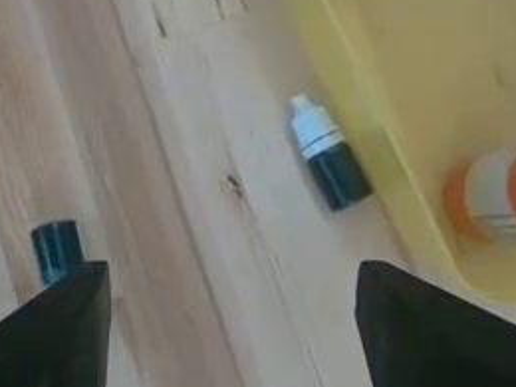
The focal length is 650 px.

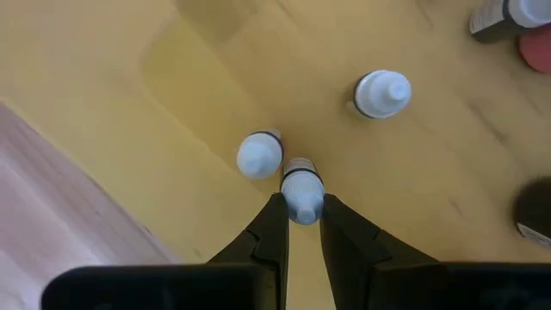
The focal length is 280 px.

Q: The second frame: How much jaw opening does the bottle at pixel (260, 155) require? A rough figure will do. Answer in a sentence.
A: The bottle at pixel (260, 155) measures 17 mm across.
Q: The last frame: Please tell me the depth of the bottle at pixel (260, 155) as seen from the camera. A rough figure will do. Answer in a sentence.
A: The estimated depth of the bottle at pixel (260, 155) from the camera is 101 mm.
